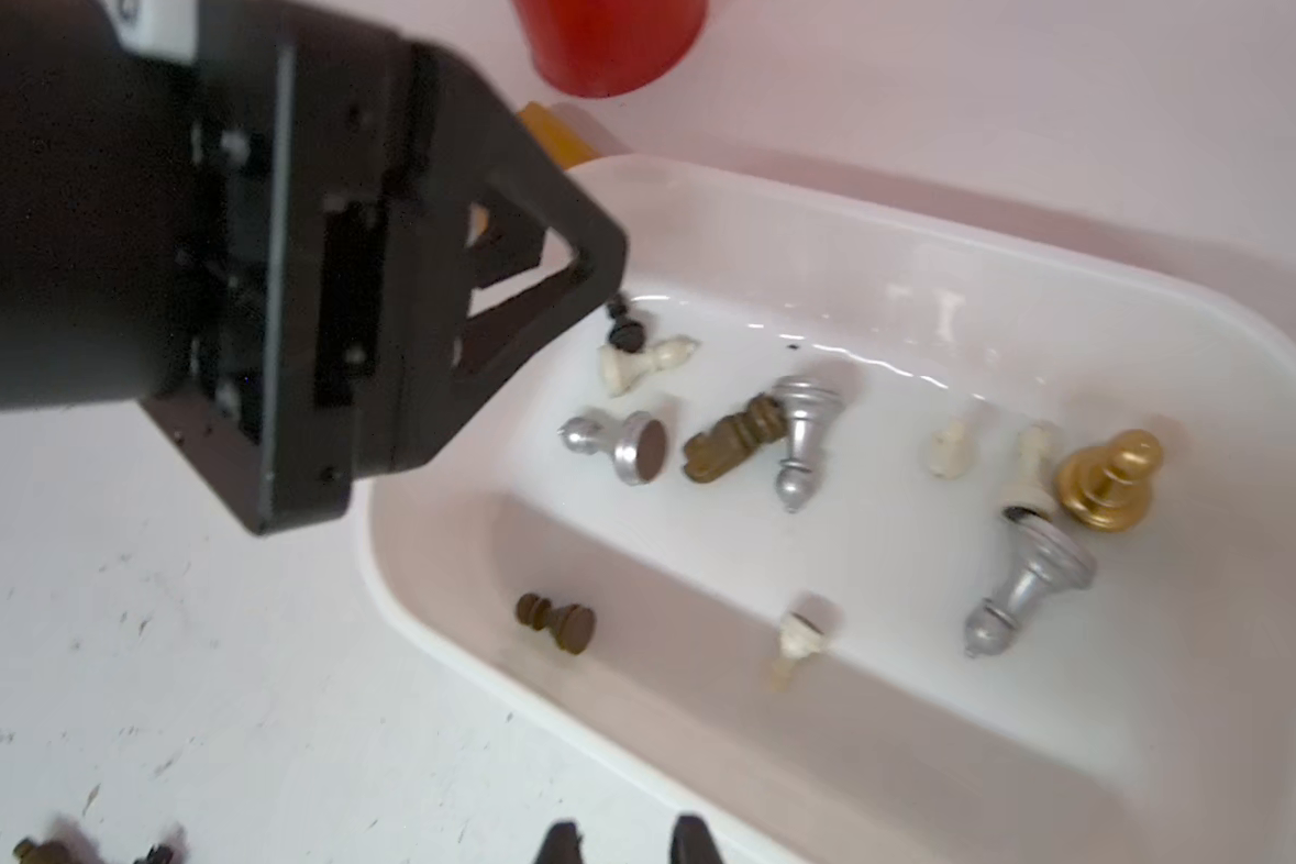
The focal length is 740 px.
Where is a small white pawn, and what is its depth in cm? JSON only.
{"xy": [669, 352], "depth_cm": 29.5}
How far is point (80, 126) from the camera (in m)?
0.099
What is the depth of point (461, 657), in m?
0.205
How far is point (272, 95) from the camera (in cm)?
9.6
